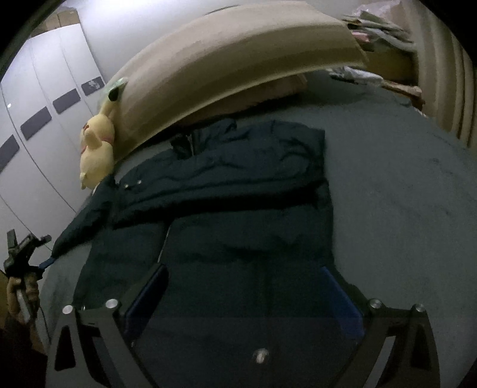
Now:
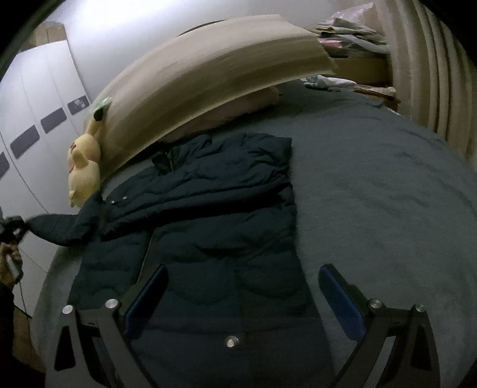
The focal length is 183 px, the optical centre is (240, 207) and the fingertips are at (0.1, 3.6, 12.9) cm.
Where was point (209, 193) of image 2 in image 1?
[236, 184]
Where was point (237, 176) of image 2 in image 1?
[268, 167]
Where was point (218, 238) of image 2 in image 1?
[246, 235]
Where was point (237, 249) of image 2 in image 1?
[268, 249]
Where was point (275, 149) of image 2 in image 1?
[308, 140]
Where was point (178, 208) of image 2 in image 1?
[201, 199]
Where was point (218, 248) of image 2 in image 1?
[246, 246]
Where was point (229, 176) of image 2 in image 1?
[259, 166]
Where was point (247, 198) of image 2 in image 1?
[281, 192]
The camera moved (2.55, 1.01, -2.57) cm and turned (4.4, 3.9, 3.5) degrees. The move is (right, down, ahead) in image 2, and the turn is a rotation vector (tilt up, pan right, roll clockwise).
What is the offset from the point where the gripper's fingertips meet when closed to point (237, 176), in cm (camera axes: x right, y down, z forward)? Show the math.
In image 1: (268, 167)
Lens distortion: small
With the camera's turn undone = (268, 167) rotated by (-4.4, -3.9, -3.5) degrees = (253, 181)
Parallax in x = 253 − 237 = 16 px
Pixels from centre = 253 − 240 = 13 px
Depth = (focal length × move right − pixels from centre × move ahead) / parallax = (183 × 2.55 − 13 × (-2.57)) / 16 = (466.65 − (-33.41)) / 16 = 500.06 / 16 = 31.3 cm
Right of the camera = (x − centre x) × depth / focal length = (237 − 240) × 31.3 / 183 = -0.5 cm
Down from the camera = (y − centre y) × depth / focal length = (176 − 207) × 31.3 / 183 = -5.3 cm
From the fingertips = (right, down, depth) − fingertips = (-0.5, -5.3, 31.3) − (0.1, 3.6, 12.9) = (-0.6, -8.9, 18.4) cm
Between the fingers? no
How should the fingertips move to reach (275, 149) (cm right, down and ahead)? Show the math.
In image 1: (308, 140)
Lens distortion: too large to triangulate
Estimated depth ≈ 32.4 cm
Right of the camera ≈ 6.4 cm
Down from the camera ≈ -10.9 cm
From the fingertips = (right, down, depth) − fingertips = (6.4, -10.9, 32.4) − (0.1, 3.6, 12.9) = (6.3, -14.5, 19.5) cm
Between the fingers? no
